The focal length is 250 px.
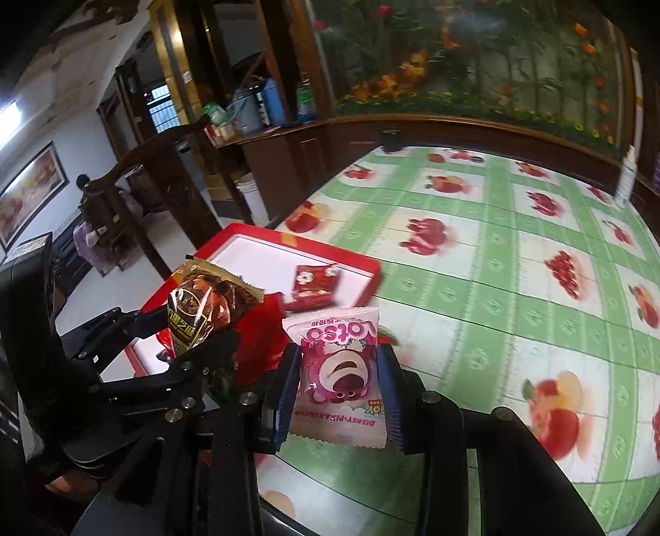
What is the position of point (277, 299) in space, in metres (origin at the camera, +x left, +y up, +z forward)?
(0.065, -0.017, 0.273)

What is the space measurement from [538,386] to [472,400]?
71 millimetres

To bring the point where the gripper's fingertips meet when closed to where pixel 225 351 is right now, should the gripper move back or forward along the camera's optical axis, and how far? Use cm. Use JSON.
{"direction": "forward", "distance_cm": 2.0}

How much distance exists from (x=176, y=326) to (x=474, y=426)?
0.173m

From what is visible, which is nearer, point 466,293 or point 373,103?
point 466,293

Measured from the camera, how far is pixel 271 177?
158.7 cm

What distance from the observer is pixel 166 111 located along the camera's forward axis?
3252mm

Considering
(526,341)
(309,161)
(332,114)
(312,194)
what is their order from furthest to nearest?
(309,161)
(332,114)
(312,194)
(526,341)

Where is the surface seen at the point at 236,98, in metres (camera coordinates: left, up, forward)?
(0.671, 1.242, 1.267)

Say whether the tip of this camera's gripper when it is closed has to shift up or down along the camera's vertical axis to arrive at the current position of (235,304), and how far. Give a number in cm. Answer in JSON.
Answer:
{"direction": "up", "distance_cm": 2.3}

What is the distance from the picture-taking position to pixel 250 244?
377 millimetres

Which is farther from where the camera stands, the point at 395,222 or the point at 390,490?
the point at 395,222

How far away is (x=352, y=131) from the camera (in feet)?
4.182

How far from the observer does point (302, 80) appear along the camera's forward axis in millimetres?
1206

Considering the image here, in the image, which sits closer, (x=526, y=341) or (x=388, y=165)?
(x=526, y=341)

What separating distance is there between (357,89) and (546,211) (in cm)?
128.5

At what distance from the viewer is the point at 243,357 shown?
216 millimetres

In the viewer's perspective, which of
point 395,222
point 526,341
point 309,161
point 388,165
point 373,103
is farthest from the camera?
point 309,161

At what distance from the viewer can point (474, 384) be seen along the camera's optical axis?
187mm

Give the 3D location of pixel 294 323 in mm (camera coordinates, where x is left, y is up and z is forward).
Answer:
(21, -20, 127)

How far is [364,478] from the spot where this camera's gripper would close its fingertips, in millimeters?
118

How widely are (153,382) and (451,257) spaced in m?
0.326

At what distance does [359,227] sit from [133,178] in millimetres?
4629

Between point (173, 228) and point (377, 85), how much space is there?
2695mm

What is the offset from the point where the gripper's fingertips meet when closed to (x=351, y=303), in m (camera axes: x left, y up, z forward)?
(-0.014, 0.016, 0.144)

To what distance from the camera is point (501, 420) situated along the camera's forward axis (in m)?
0.058

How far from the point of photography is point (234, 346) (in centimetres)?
15.7
